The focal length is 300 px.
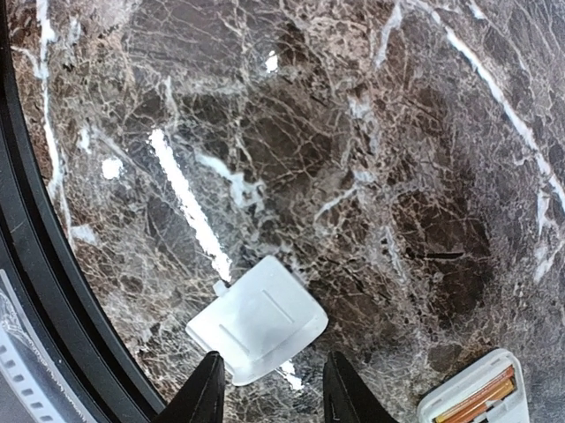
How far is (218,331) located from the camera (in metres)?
0.115

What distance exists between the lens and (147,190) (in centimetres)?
11.3

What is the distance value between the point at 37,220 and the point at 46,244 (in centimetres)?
1.3

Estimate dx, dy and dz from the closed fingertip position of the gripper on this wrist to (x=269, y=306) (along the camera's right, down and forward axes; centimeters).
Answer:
(-0.2, -1.6, 2.0)

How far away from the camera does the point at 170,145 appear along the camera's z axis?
11.1 centimetres

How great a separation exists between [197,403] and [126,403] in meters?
0.102

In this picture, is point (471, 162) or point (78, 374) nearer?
point (471, 162)

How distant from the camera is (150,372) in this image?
12.1 cm

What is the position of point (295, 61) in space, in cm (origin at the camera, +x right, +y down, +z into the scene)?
(0.8, -5.7, 10.5)

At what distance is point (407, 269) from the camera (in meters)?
0.110

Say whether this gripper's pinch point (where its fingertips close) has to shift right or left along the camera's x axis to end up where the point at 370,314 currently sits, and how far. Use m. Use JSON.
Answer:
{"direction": "right", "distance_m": 0.038}

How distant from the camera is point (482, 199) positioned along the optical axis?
10.5cm

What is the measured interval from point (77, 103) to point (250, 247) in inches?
4.04

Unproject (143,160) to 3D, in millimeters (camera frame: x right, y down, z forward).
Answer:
(-52, -21, 112)

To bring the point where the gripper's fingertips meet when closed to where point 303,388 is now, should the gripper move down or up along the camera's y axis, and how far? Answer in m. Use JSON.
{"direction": "down", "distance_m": 0.025}

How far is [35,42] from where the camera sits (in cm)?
11.1

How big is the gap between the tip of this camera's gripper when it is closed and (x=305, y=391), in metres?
0.038

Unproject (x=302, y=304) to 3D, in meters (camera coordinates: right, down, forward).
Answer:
(0.011, 0.035, 0.113)

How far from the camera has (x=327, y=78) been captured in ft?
0.345

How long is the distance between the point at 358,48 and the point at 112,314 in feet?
0.507

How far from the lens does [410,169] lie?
0.106 meters

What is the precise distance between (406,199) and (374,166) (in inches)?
0.69

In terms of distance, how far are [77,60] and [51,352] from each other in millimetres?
154
